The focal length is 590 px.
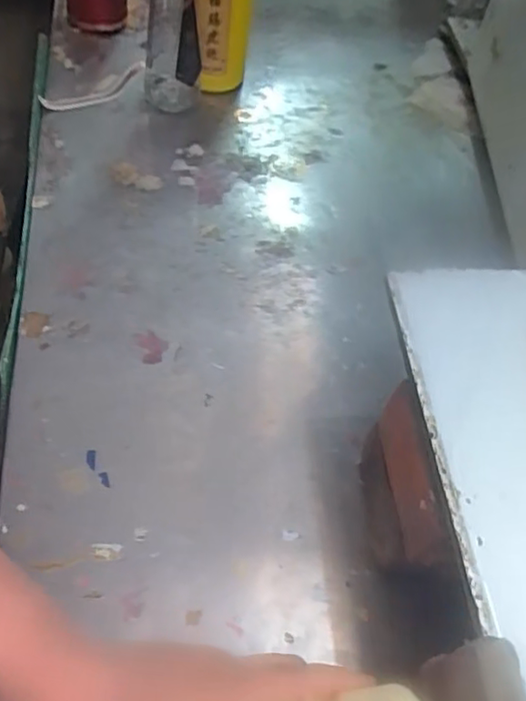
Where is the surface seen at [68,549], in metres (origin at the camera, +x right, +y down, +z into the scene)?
(-0.146, 0.150, 0.410)

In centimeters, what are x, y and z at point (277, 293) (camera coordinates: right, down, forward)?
(0.9, -4.7, 61.5)

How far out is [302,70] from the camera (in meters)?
0.88

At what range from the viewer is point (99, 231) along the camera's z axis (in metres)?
0.63

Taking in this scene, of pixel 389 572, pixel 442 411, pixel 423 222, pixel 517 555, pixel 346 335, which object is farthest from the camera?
pixel 423 222

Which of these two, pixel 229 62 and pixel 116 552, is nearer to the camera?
pixel 116 552

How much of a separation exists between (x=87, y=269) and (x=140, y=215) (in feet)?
0.31

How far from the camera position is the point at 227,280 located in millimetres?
617

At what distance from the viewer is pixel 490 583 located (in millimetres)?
316

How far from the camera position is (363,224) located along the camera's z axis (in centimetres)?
69.0

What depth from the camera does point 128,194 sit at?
0.67m

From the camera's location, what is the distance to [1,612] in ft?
0.83

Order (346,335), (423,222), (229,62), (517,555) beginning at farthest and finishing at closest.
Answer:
(229,62)
(423,222)
(346,335)
(517,555)

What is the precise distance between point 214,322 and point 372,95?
0.44 m

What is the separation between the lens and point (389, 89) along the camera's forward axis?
87.4 cm

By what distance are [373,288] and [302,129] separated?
0.866ft

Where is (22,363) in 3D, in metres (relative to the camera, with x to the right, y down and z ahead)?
(-0.213, 0.016, 0.507)

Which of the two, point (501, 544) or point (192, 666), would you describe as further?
point (501, 544)

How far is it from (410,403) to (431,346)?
0.04 m

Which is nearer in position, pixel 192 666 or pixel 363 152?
pixel 192 666

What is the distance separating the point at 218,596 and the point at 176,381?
0.20 meters

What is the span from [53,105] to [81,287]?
0.879ft

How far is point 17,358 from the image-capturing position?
0.51 meters
